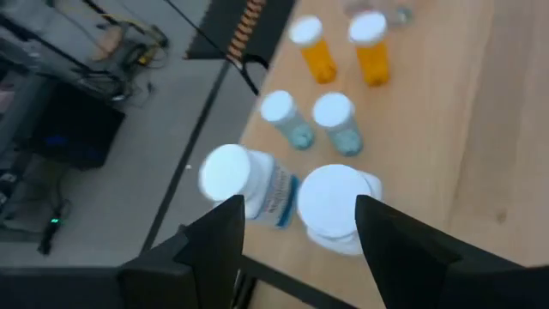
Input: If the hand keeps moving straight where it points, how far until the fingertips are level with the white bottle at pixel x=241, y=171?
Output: Looks like 6.4 centimetres.
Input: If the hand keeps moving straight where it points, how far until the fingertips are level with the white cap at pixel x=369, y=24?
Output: Looks like 12.2 centimetres.
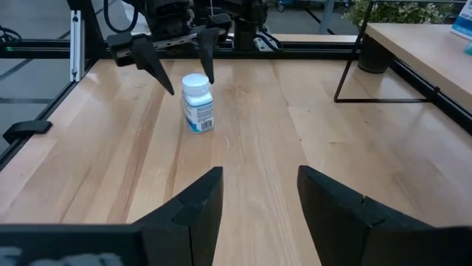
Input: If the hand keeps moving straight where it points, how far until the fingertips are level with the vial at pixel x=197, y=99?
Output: Looks like 25.6 centimetres.
